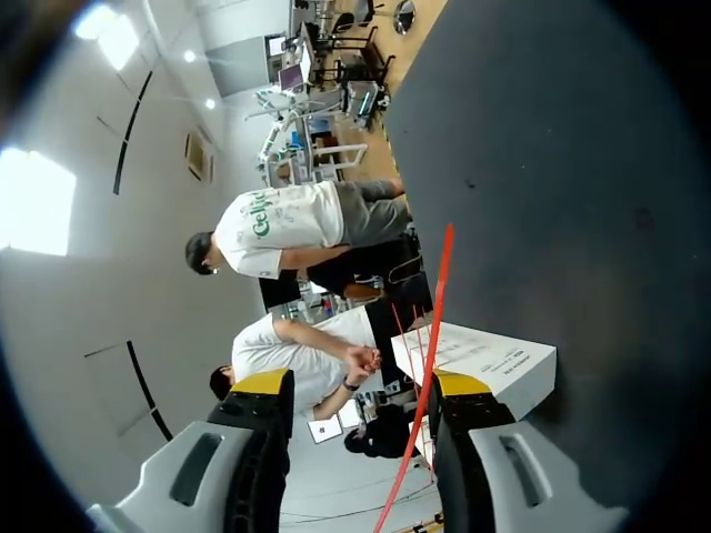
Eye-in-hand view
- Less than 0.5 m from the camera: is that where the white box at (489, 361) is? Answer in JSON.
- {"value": true}
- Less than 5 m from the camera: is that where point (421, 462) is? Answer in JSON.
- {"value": true}
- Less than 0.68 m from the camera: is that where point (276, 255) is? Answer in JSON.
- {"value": false}
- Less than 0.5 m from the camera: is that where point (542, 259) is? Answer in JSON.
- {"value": true}
